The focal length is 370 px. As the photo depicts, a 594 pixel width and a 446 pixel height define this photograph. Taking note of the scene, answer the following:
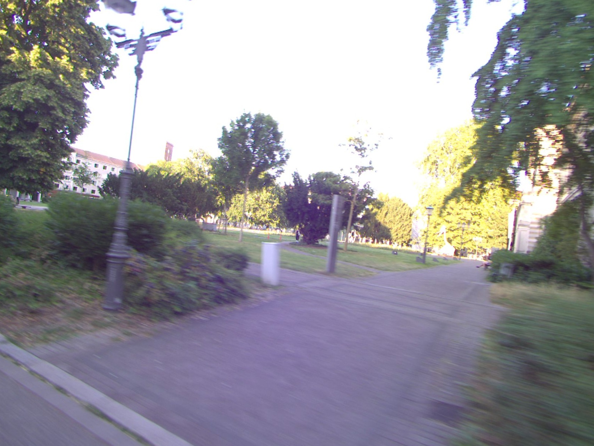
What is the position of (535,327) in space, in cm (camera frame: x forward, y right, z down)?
(313, 203, 86)

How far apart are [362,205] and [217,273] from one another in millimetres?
21362

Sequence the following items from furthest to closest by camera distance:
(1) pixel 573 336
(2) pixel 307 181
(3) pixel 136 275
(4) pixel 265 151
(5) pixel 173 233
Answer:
1. (2) pixel 307 181
2. (4) pixel 265 151
3. (5) pixel 173 233
4. (3) pixel 136 275
5. (1) pixel 573 336

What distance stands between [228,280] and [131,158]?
2.41 m

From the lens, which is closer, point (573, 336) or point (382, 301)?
point (573, 336)

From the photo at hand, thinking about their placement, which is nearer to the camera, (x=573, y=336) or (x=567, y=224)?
(x=573, y=336)

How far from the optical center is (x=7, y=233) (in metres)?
5.81

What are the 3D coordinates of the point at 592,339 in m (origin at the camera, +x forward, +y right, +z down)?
(2.74, 2.19, 0.83)

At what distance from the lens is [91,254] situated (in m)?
5.48

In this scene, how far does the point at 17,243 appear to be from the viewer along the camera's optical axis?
20.3 ft

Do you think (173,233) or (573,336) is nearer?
(573,336)

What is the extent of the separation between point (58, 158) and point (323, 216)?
1875 centimetres

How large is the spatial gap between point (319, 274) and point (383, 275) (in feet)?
12.4

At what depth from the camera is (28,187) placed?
22349 mm

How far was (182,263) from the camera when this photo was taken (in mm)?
5991

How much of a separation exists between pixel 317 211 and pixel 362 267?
14.0 m

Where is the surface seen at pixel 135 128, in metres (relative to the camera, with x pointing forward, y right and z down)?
(4.79, -2.12, -1.19)

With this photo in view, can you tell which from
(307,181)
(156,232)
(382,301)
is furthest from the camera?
(307,181)

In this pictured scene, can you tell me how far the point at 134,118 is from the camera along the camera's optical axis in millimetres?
4804

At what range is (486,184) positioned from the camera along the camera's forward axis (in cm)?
1384

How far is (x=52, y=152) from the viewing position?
23368mm

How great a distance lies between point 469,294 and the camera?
33.7ft

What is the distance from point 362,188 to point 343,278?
16666 millimetres
